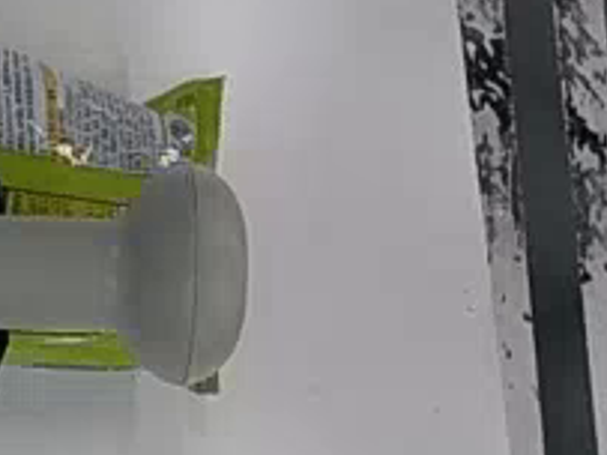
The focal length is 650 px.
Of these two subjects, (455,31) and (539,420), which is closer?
(455,31)

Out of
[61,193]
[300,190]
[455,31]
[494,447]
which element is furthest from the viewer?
[455,31]

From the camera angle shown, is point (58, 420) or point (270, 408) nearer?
point (58, 420)

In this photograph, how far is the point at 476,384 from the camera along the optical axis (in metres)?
0.54

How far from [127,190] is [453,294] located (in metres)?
0.33

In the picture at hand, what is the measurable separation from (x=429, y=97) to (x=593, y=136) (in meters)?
2.19

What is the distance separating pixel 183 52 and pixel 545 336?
1942mm

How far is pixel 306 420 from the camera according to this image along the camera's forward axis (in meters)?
0.42

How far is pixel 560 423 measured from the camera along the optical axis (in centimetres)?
209.2

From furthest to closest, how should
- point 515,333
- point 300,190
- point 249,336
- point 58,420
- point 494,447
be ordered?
point 515,333
point 494,447
point 300,190
point 249,336
point 58,420

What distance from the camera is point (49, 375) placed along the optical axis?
1.003 feet

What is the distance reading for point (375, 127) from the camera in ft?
1.67

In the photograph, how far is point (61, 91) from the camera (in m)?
0.28

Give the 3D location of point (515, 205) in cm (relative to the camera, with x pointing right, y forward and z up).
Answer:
(63.7, 210.3, 6.5)

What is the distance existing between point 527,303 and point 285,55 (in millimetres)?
1778

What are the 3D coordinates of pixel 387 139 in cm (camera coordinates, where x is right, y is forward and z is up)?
(6.2, 51.7, 6.7)

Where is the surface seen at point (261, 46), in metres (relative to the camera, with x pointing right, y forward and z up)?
(-0.030, 0.444, 0.121)

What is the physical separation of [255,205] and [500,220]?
173.2 centimetres

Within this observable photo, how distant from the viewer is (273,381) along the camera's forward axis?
1.322ft

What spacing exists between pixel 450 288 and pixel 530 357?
64.25 inches

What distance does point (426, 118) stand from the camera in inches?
21.84

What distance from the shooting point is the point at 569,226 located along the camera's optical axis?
7.598 feet

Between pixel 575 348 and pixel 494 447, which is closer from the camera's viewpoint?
pixel 494 447
